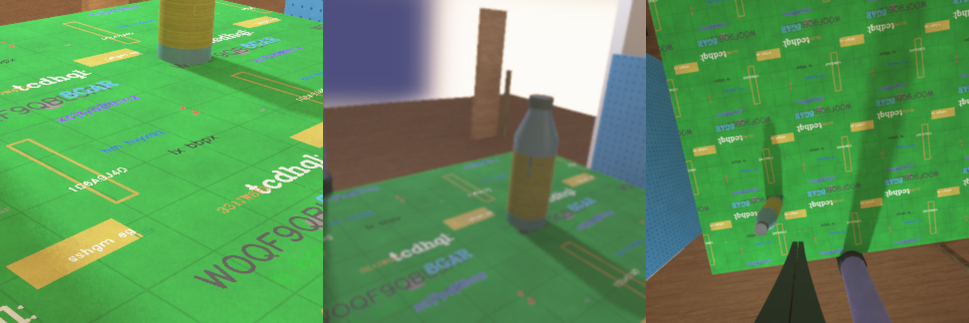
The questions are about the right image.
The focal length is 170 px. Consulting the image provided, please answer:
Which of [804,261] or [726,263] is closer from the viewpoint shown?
[804,261]

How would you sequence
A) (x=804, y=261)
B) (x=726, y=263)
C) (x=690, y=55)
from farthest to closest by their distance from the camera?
(x=726, y=263), (x=690, y=55), (x=804, y=261)

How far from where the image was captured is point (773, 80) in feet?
1.672

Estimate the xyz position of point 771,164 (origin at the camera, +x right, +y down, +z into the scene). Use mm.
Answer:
(-111, 8, 537)

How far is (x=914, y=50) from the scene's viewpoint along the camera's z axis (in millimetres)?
499

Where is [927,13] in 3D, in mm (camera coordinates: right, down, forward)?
(337, -414, 488)

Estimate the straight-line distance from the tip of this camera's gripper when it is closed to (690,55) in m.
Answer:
0.618

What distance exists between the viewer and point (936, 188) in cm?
54.4

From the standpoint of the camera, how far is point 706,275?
5.170 ft

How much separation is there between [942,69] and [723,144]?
68.0 cm

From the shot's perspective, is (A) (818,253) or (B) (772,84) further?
(A) (818,253)

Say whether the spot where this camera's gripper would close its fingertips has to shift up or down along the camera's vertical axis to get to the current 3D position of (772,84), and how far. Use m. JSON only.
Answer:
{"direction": "up", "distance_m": 0.286}

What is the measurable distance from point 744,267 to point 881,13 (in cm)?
87.5

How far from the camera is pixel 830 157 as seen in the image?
534 millimetres

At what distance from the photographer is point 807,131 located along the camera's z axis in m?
0.526

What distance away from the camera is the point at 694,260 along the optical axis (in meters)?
1.559

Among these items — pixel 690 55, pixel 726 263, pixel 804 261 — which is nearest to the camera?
pixel 804 261

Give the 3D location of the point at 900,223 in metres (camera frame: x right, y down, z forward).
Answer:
(0.297, 0.196, 0.557)

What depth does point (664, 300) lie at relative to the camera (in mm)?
1604

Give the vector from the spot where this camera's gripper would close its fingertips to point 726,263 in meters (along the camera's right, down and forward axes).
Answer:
(-0.259, 0.273, 0.443)

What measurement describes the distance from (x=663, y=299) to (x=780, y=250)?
188.9cm

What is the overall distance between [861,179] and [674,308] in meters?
2.188

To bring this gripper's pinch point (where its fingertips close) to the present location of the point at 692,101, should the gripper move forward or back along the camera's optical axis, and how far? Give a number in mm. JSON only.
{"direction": "forward", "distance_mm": 386}

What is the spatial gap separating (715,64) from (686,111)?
16.3cm

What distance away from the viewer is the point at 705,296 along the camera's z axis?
1.599m

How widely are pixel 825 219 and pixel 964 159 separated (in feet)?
1.518
